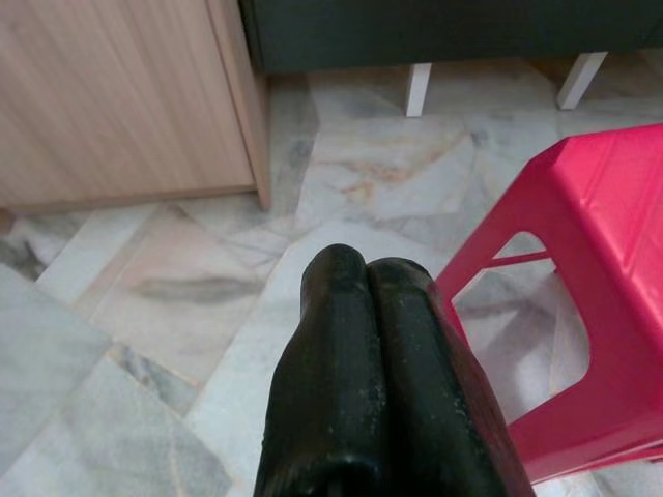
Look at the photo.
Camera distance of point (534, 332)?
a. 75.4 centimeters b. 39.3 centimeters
a.
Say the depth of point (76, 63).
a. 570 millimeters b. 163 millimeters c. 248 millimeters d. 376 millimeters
a.
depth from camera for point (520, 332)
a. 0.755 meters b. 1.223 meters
a.
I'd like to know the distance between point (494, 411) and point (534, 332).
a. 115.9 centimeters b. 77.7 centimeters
b.
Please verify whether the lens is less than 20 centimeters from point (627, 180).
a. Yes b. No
b.
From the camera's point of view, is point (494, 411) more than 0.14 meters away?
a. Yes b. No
b.
